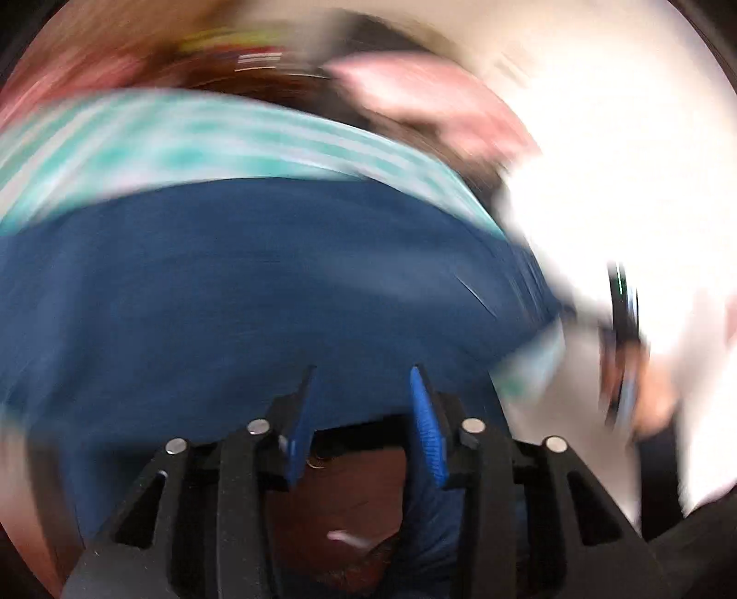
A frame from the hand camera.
[request] Please tell me the depth of pixel (380, 78) as seen from the camera. Use millimeters. Leave out the unit.
[reply] 752
[request] Locate the jeans with one point.
[reply] (240, 295)
[request] Work out how far pixel (315, 363) is from the camera's viewpoint. Use millimeters. Leave out the unit.
[reply] 192
